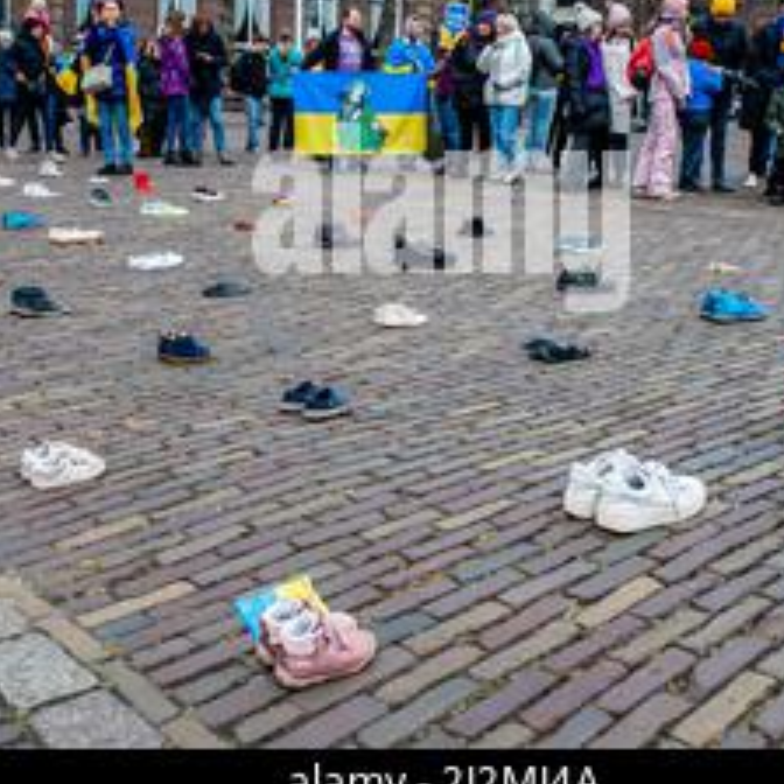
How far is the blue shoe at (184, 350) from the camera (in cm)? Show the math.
Edge pixels: (157, 350), (210, 350)
Actual size across the line of sight ≈ 25.2 cm
Size in pixels = 210 − 157 = 53 px
Focal length ≈ 1260 px
Depth = focal length × actual size / size in pixels = 1260 × 25.2 / 53 = 599.1 cm
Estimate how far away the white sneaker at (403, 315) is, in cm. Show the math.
Edge pixels: (372, 317), (427, 316)
Actual size across the line of sight ≈ 31.1 cm
Size in pixels = √((427 − 372)² + (317 − 316)²) = 55 px
Depth = focal length × actual size / size in pixels = 1260 × 31.1 / 55 = 712.5 cm
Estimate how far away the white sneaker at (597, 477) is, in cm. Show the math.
Edge pixels: (626, 449), (568, 516)
Actual size across the line of sight ≈ 28.4 cm
Size in pixels = √((626 − 568)² + (516 − 449)²) = 89 px
Depth = focal length × actual size / size in pixels = 1260 × 28.4 / 89 = 402.1 cm
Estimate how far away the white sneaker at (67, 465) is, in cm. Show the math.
Edge pixels: (17, 466), (107, 466)
Actual size across the line of sight ≈ 30.7 cm
Size in pixels = 107 − 17 = 90 px
Depth = focal length × actual size / size in pixels = 1260 × 30.7 / 90 = 429.8 cm
